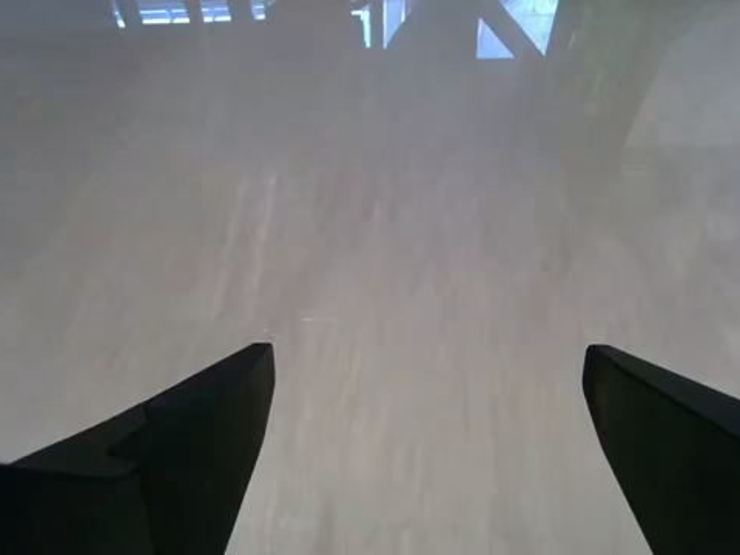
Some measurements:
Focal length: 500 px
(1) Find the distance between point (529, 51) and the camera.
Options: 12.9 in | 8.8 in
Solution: 12.9 in
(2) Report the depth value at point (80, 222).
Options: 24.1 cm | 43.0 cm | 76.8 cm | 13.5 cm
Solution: 24.1 cm
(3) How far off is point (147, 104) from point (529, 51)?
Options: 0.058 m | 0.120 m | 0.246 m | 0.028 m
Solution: 0.246 m
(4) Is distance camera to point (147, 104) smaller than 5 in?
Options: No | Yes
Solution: No
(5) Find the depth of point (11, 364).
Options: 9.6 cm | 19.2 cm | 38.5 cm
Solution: 19.2 cm
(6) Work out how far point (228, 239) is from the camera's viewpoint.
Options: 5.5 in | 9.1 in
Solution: 9.1 in
